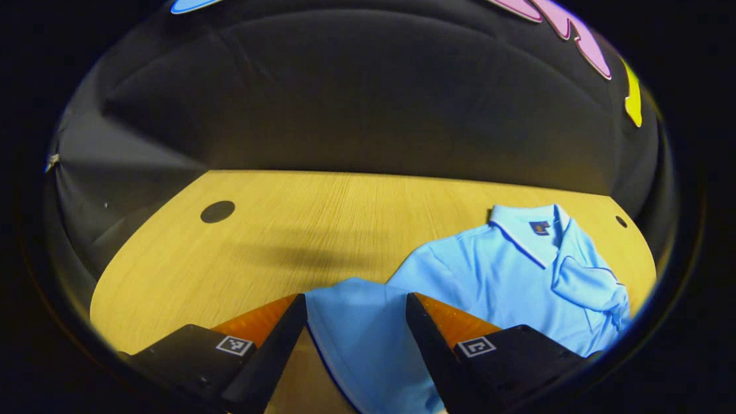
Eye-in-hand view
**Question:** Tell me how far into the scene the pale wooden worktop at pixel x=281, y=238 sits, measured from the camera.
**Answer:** approximately 21.0 cm

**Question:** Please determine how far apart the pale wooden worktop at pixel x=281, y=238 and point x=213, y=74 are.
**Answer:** approximately 24.8 cm

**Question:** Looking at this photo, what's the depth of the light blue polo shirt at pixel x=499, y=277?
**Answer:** approximately 16.6 cm

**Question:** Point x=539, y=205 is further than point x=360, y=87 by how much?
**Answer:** approximately 6.9 cm

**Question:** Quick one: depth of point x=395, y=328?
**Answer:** approximately 13.0 cm

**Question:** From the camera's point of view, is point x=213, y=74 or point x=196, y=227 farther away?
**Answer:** point x=196, y=227

